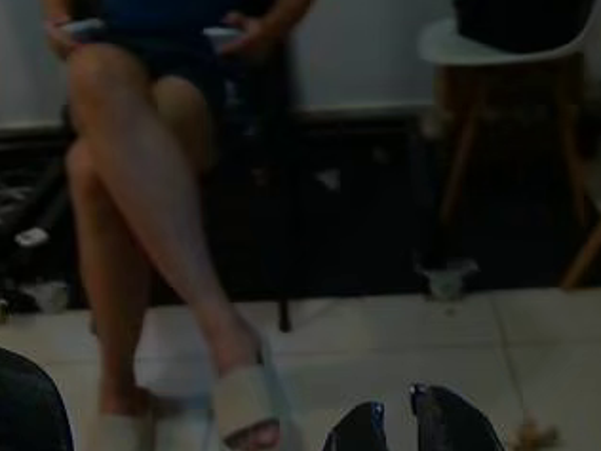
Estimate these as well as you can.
distance from camera to the surface at 130,126? Use a full sentence. Relative to the camera, the surface at 130,126 sits at a depth of 1073 mm.
distance the surface at 92,217 and the surface at 219,307
Use a full sentence. The actual distance between the surface at 92,217 and the surface at 219,307 is close to 218 mm.
What distance is the surface at 92,217 from the camera at? Use a full sentence. The surface at 92,217 sits 1106 mm from the camera.
how far away is the surface at 90,117 from the camera in this shot
Use a full sentence. The surface at 90,117 has a depth from the camera of 1082 mm.
Tell me how far into the scene the surface at 219,307 sits, measured from the camera. Use a full sentence. In this image, the depth of the surface at 219,307 is roughly 1080 mm.
From this vantage point, how far off is the surface at 208,96? Use a full sentence. From the viewpoint of this photo, the surface at 208,96 is 1275 mm away.
From the camera, how far is the surface at 212,450? Use a full sentence. The distance between the lens and the surface at 212,450 is 1213 mm.
What's the camera's distance to the surface at 212,143? Use a full sentence. From the viewpoint of this photo, the surface at 212,143 is 1251 mm away.
